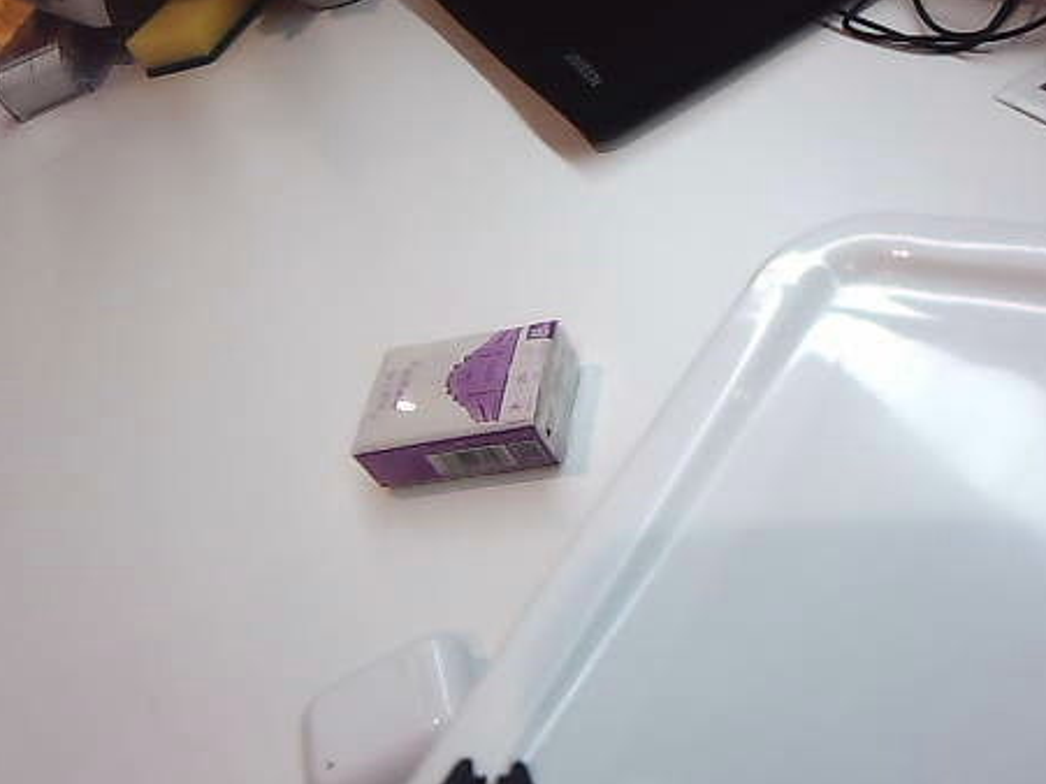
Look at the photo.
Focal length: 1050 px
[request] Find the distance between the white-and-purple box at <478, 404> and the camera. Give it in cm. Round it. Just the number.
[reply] 38
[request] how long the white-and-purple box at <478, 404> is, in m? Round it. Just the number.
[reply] 0.08
